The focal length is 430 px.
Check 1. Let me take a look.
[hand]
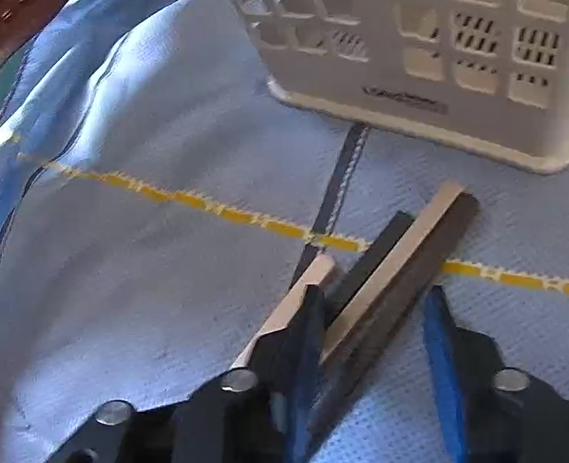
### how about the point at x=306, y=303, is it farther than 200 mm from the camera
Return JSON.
{"value": false}

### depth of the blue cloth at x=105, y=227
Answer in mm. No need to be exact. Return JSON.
{"value_mm": 173}

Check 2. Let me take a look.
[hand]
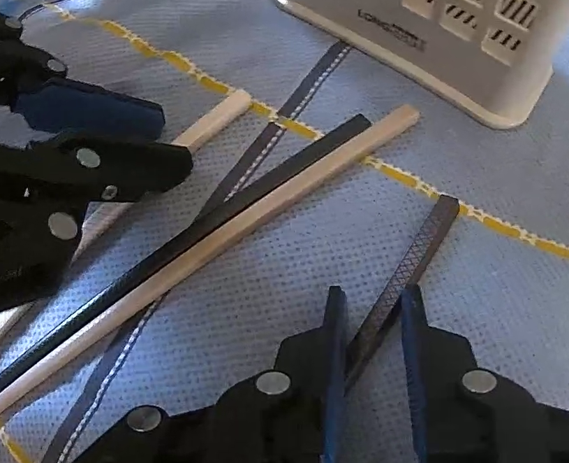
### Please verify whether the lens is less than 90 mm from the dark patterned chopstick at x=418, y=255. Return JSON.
{"value": false}

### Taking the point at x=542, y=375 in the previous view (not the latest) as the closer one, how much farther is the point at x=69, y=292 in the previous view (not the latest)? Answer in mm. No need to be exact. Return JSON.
{"value_mm": 65}

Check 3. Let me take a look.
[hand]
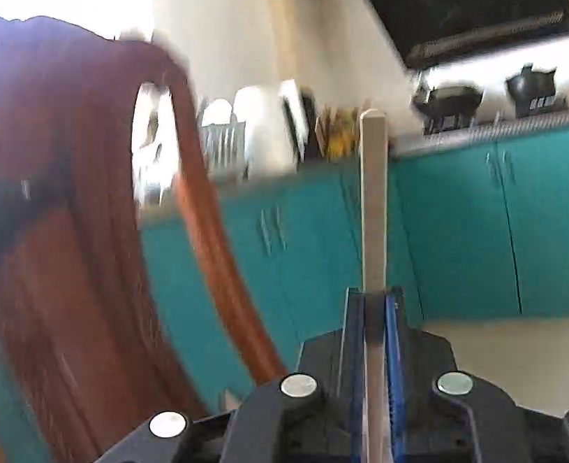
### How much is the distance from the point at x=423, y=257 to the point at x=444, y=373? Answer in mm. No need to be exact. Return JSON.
{"value_mm": 1669}

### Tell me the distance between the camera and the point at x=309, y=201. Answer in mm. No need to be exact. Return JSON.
{"value_mm": 1260}

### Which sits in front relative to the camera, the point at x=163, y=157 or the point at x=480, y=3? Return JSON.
{"value": "point at x=163, y=157"}

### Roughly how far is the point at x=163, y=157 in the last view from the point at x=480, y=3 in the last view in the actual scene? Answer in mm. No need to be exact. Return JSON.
{"value_mm": 1448}

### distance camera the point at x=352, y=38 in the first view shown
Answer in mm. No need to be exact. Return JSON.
{"value_mm": 128}

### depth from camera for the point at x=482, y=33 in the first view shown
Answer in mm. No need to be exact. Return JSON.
{"value_mm": 101}

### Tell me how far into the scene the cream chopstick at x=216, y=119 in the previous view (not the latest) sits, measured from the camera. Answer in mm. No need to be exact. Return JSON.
{"value_mm": 152}

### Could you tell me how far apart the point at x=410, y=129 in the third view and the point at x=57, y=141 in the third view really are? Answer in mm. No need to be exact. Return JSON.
{"value_mm": 1932}

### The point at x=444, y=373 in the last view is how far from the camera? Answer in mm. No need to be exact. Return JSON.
{"value_mm": 79}

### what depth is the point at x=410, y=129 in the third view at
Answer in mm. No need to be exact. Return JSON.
{"value_mm": 2056}

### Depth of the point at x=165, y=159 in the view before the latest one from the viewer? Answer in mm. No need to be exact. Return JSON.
{"value_mm": 126}

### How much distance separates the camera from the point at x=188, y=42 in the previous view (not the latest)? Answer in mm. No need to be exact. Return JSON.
{"value_mm": 169}

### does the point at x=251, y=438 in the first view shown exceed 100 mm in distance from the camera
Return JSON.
{"value": false}

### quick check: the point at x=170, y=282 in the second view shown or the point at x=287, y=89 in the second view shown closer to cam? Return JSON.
{"value": "point at x=170, y=282 in the second view shown"}

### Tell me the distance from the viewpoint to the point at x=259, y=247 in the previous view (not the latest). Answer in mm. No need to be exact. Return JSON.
{"value_mm": 135}

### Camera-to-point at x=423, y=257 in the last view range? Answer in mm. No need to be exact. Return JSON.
{"value_mm": 1662}

